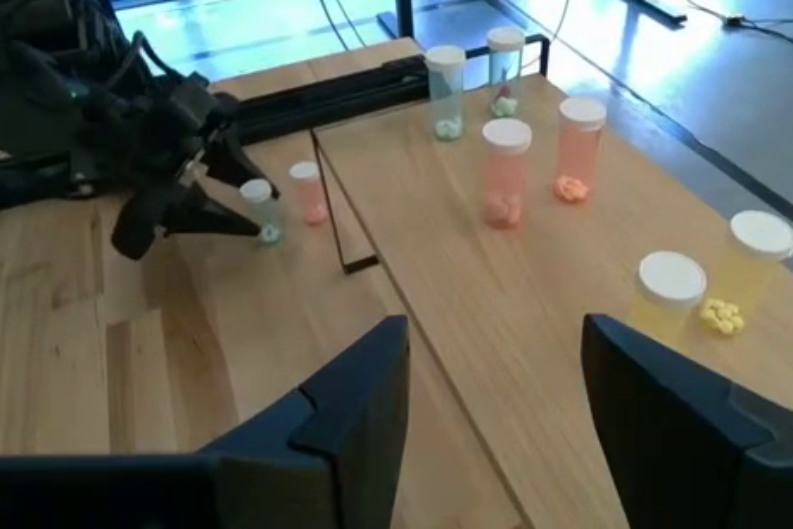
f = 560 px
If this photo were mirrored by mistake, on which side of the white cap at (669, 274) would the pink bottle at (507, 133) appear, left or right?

right

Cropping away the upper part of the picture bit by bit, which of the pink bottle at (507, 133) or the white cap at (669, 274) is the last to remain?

the white cap

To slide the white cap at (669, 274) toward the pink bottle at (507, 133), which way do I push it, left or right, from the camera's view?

left

